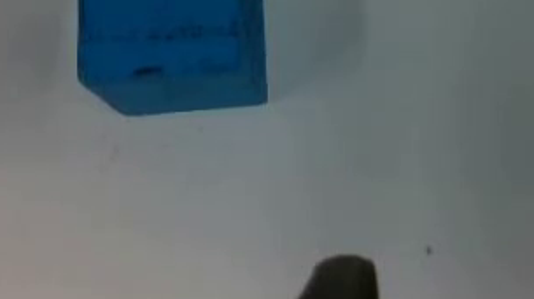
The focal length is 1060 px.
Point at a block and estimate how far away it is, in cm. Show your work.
Position in the image: (174, 20)
Opposite edges: (78, 25), (263, 13)
Size in pixels = sqrt((263 - 78)^2 + (25 - 13)^2) = 185 px
Physical size ≈ 6.2 cm
Depth = focal length * physical size / size in pixels = 1060 * 6.2 / 185 = 35.5 cm
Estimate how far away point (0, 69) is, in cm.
37.8
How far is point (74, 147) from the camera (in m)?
0.369
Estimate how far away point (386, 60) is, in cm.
37.7
